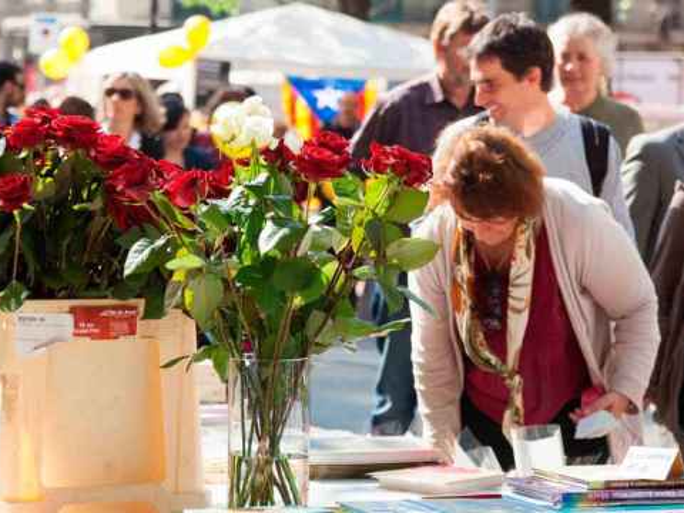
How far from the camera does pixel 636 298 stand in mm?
7604

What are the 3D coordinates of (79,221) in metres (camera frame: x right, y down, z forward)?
(-0.39, -0.05, 5.11)

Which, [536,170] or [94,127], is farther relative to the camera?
[536,170]

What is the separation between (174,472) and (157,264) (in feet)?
1.28

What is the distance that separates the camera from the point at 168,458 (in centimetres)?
515

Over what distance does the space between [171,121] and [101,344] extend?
42.7 ft

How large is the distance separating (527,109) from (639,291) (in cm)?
185

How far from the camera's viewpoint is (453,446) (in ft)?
24.4

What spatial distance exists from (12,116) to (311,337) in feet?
43.4

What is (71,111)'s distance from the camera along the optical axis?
519 inches

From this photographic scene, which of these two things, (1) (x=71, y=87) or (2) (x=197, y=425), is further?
(1) (x=71, y=87)

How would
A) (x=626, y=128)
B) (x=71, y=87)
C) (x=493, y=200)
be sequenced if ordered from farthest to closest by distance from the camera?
(x=71, y=87), (x=626, y=128), (x=493, y=200)

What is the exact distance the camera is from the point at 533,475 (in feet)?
17.3

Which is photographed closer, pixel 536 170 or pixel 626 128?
pixel 536 170

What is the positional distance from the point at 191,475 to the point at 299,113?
1128 inches

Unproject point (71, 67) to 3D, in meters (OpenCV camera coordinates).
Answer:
(-2.10, -1.47, 26.54)

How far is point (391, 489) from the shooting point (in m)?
5.63

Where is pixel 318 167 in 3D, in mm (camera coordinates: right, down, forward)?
(-33, -126, 4831)

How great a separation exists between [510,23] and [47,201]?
452 centimetres

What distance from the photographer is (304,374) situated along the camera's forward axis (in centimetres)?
496

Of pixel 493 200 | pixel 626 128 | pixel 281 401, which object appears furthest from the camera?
pixel 626 128

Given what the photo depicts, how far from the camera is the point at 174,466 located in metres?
5.15

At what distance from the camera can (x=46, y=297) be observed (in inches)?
201
